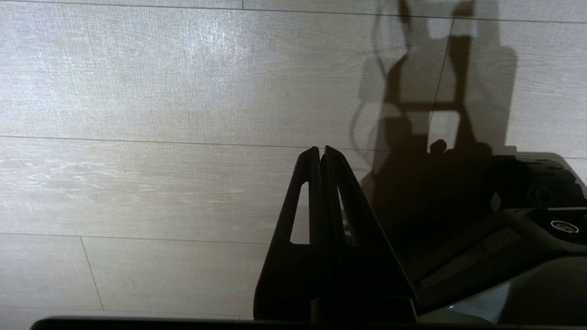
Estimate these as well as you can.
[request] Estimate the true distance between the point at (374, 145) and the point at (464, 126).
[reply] approx 13.9 cm
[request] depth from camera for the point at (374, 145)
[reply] About 47.7 cm from the camera.
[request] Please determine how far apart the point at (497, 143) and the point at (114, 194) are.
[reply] The distance is about 64.8 cm.
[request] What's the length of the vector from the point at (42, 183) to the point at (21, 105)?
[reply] About 13.9 cm, straight-line.
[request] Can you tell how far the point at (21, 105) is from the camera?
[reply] Estimated at 46.5 cm.
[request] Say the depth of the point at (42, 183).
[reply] 52.5 cm.
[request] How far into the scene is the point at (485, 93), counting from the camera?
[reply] The point at (485, 93) sits about 43.8 cm away.
